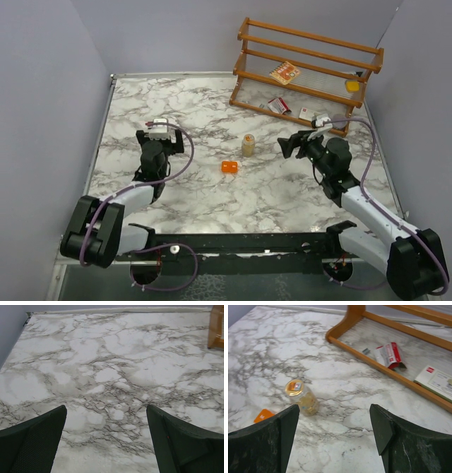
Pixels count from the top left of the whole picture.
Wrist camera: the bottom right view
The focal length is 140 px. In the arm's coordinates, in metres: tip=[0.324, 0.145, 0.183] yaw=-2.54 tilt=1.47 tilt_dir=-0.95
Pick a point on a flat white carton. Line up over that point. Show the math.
Flat white carton: pixel (437, 380)
Where the gripper would land: (348, 442)
Gap right in the image ~ 0.197 m
Gap up in the image ~ 0.107 m
Image right, in the arm's axes = (cos(yaw), sin(yaw)) = (cos(-2.54), sin(-2.54)) = (-0.824, -0.566)
Image up, in the arm's axes = (-sin(yaw), cos(yaw)) = (0.566, -0.824)
Move = gap right * image right + gap up * image up = 0.197 * (-0.824, -0.566) + 0.107 * (0.566, -0.824) = (-0.102, -0.200) m
Target = tip + move = (0.324, 0.145) + (-0.102, -0.200) = (0.222, -0.055) m
Length of the move = sqrt((-0.102)**2 + (-0.200)**2) = 0.225 m
Lined up already (within 0.02 m)? 0.225 >= 0.02, so no
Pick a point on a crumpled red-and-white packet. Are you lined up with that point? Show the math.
Crumpled red-and-white packet: pixel (388, 354)
Where the gripper would land: (348, 442)
Gap right in the image ~ 0.113 m
Gap up in the image ~ 0.196 m
Image right, in the arm's axes = (cos(yaw), sin(yaw)) = (cos(-2.54), sin(-2.54)) = (-0.824, -0.566)
Image up, in the arm's axes = (-sin(yaw), cos(yaw)) = (0.566, -0.824)
Move = gap right * image right + gap up * image up = 0.113 * (-0.824, -0.566) + 0.196 * (0.566, -0.824) = (0.018, -0.225) m
Target = tip + move = (0.324, 0.145) + (0.018, -0.225) = (0.342, -0.080) m
Length of the move = sqrt(0.018**2 + (-0.225)**2) = 0.226 m
Lined up (within 0.02 m)? 0.226 >= 0.02, so no
